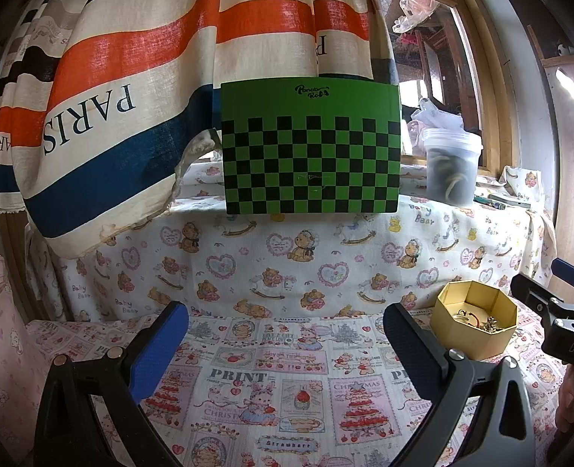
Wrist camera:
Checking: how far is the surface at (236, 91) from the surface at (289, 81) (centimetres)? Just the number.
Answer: 4.9
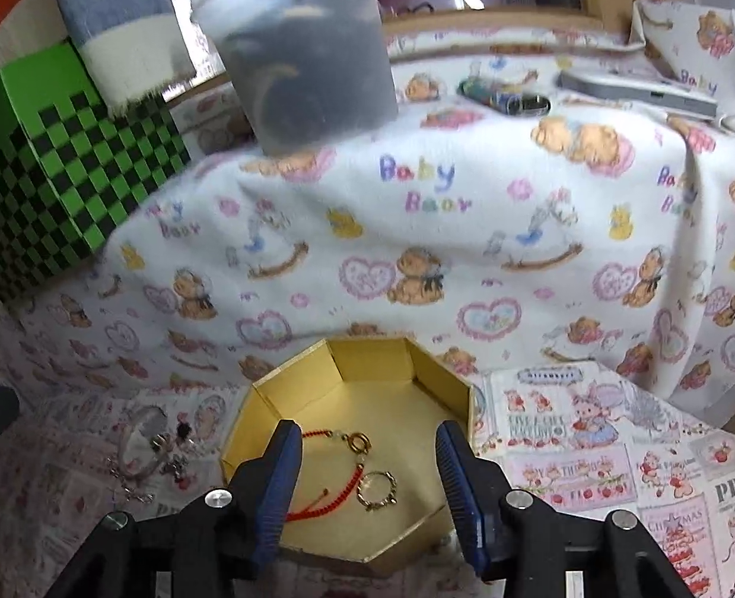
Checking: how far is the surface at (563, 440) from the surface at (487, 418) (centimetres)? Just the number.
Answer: 4.5
